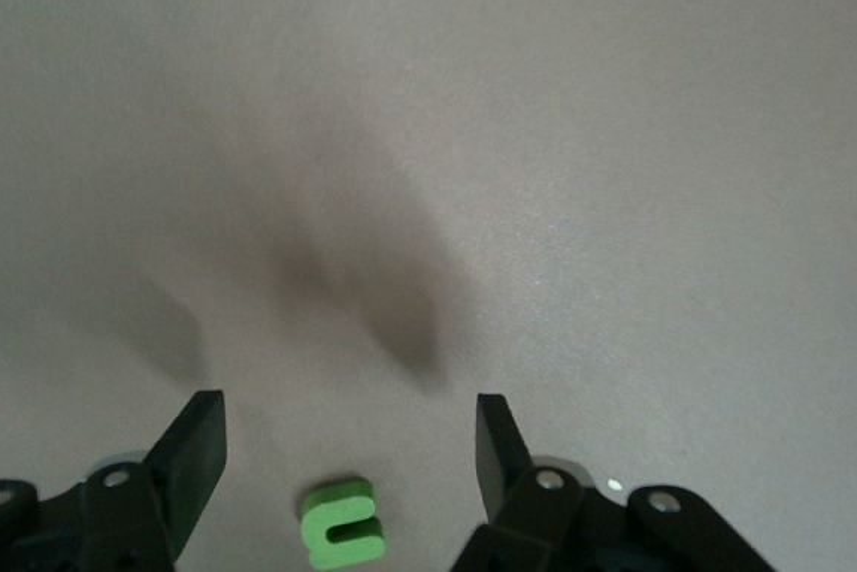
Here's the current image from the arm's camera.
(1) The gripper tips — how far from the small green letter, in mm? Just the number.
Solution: 37
